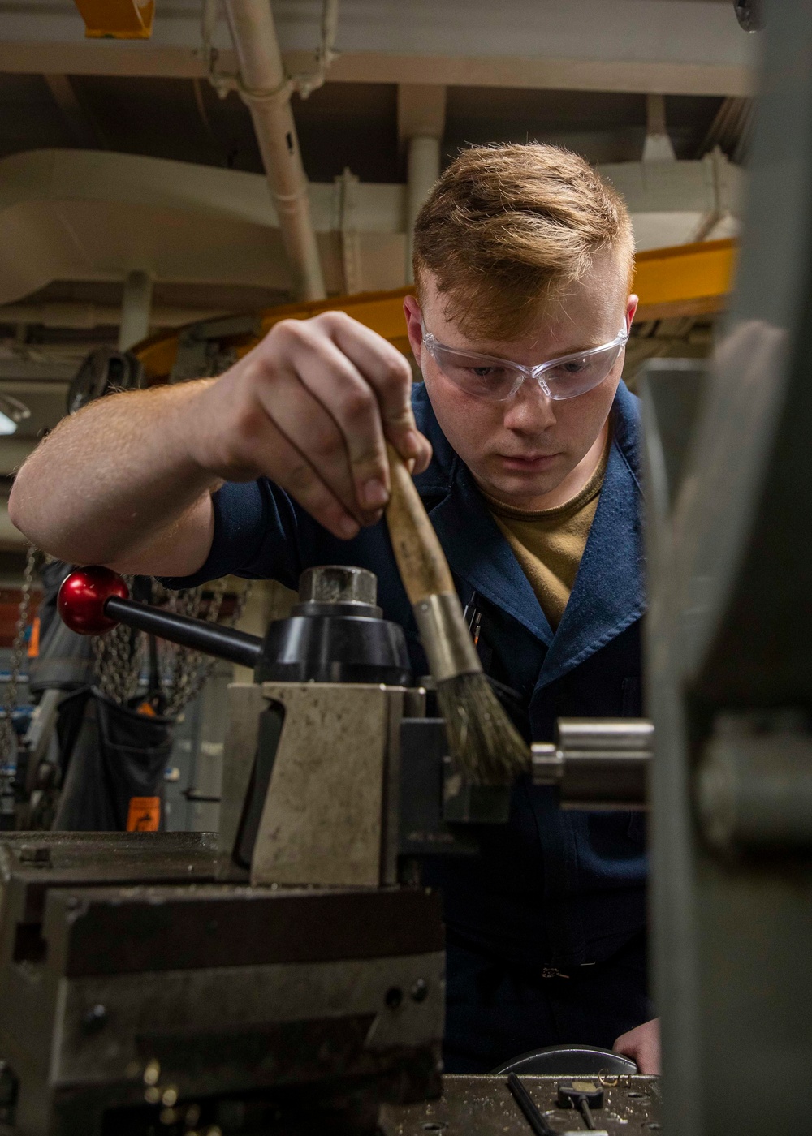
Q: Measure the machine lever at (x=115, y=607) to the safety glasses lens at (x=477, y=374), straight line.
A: 349 mm
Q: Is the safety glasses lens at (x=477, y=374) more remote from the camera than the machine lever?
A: yes
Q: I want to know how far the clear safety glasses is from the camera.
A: 966 mm
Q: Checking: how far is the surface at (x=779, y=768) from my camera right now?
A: 487 mm
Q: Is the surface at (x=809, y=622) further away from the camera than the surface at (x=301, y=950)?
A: no
